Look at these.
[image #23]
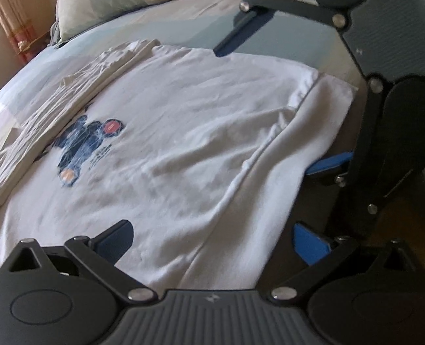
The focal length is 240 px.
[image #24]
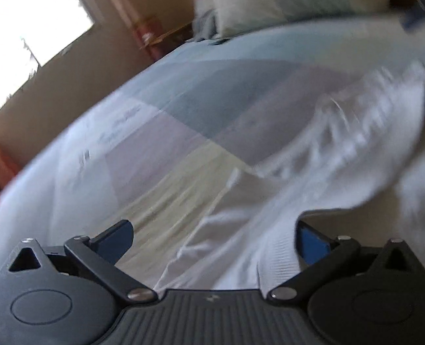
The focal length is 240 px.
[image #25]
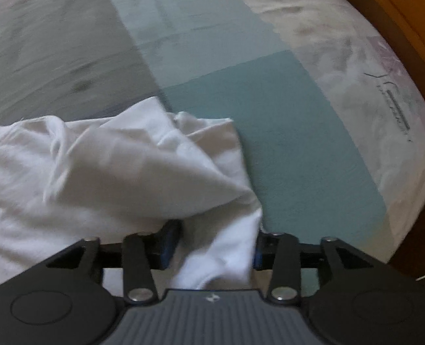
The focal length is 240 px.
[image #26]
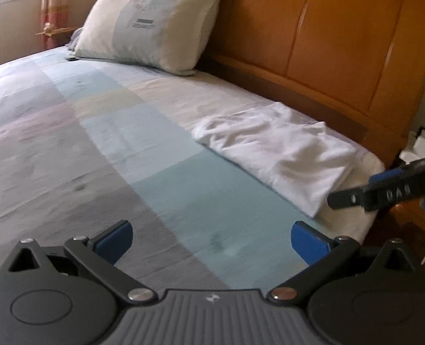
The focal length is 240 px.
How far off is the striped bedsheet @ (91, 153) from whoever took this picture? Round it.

0.40 m

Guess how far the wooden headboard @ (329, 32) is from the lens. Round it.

0.52 m

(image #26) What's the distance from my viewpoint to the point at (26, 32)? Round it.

1.49 m

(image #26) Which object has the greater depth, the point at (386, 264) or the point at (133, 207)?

the point at (133, 207)

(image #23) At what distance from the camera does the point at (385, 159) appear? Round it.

0.11 m

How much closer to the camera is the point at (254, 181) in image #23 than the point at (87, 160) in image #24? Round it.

0.41 m

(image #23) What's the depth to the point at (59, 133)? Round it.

0.31 m

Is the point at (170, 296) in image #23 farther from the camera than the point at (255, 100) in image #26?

no

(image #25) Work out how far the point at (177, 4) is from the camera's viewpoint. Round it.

0.25 m

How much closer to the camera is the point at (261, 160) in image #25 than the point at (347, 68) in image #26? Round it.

0.29 m

